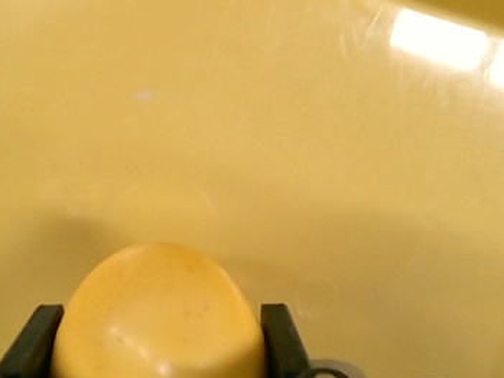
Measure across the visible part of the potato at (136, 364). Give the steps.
Physical size: about 5.1 cm
Edge pixels: (52, 364), (264, 364)
Size in pixels = 264 - 52 = 212 px
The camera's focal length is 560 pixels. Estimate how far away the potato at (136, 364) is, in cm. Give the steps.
Depth = focal length * physical size / size in pixels = 560 * 5.1 / 212 = 13.5 cm
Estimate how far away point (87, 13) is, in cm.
18.4
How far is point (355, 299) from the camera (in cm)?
20.0
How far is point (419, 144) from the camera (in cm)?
19.6
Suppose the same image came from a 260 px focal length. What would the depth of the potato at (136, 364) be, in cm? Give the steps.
Depth = focal length * physical size / size in pixels = 260 * 5.1 / 212 = 6.3 cm
